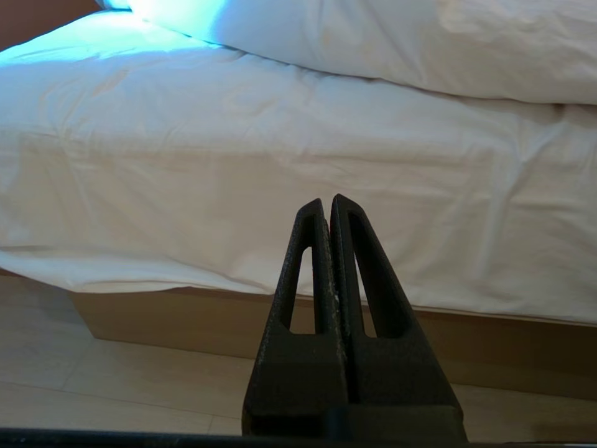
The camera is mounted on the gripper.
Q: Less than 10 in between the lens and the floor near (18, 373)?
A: no
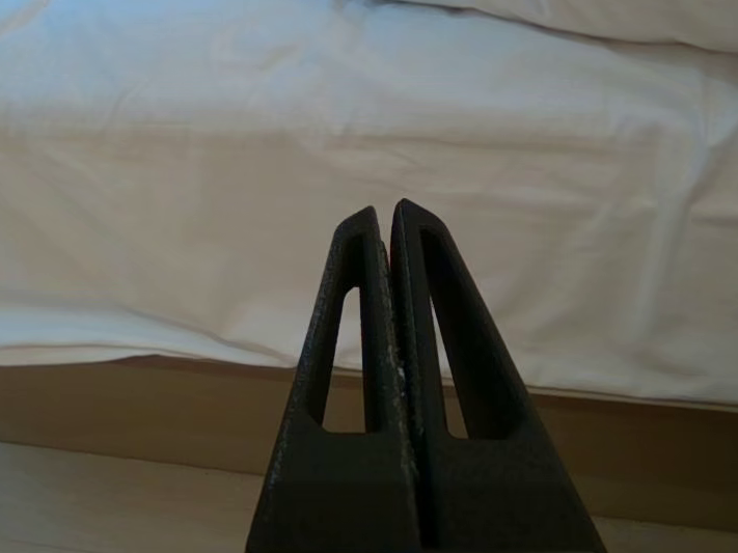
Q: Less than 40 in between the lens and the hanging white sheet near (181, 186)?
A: yes
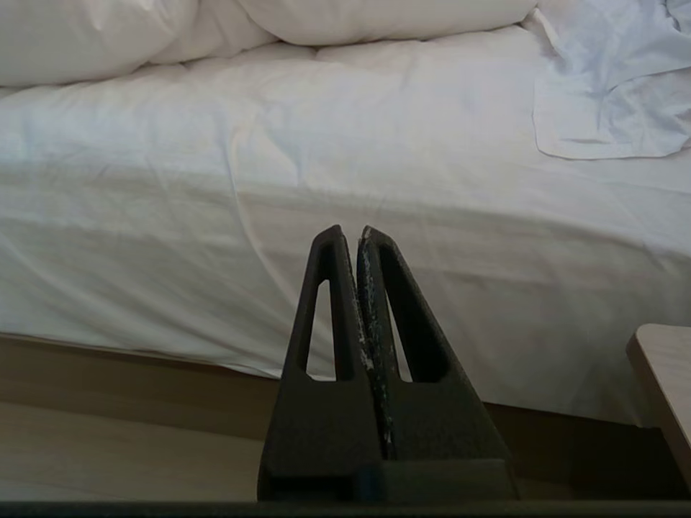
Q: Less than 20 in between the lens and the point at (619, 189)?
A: yes
